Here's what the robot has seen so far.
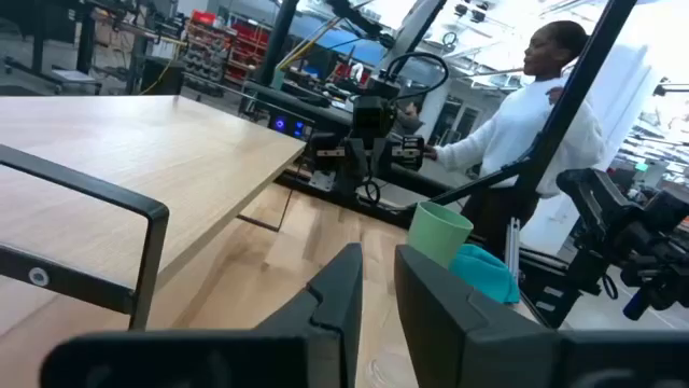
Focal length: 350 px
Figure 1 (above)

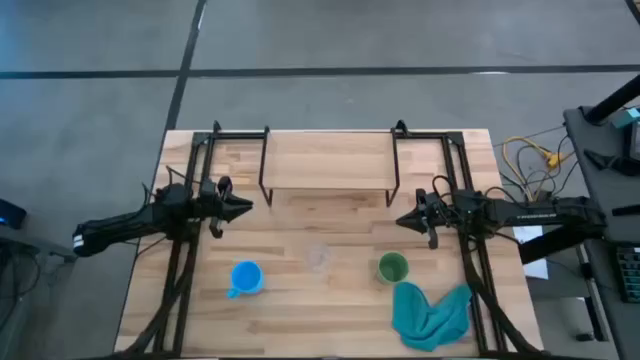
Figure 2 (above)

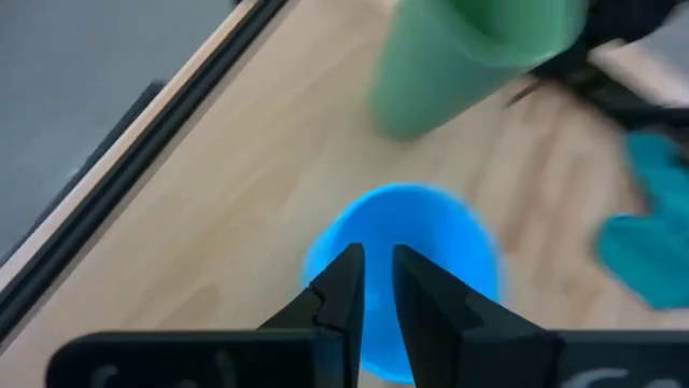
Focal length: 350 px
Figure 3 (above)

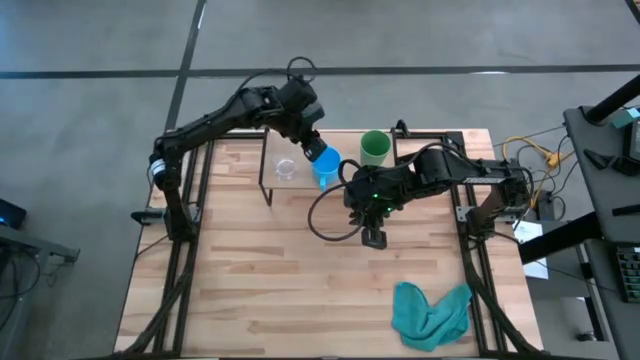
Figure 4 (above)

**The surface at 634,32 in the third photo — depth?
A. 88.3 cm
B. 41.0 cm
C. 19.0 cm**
B

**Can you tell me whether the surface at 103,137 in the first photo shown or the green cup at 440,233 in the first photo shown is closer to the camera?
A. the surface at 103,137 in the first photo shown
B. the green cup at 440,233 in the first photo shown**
A

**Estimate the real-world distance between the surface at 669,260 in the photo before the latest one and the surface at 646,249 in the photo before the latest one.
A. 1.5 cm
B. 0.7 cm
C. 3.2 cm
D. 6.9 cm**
C

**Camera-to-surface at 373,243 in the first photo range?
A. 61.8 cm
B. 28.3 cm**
A

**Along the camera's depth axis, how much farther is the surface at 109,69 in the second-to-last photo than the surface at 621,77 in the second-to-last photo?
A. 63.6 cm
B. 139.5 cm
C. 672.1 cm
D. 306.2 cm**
A

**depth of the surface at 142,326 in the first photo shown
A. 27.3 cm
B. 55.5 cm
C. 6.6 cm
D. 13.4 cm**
D

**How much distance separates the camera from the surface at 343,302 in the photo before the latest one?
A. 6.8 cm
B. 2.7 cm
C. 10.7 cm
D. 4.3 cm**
A

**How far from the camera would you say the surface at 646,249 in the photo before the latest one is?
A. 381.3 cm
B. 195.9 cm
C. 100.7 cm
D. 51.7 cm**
D

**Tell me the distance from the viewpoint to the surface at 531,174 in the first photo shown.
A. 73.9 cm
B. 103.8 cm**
A

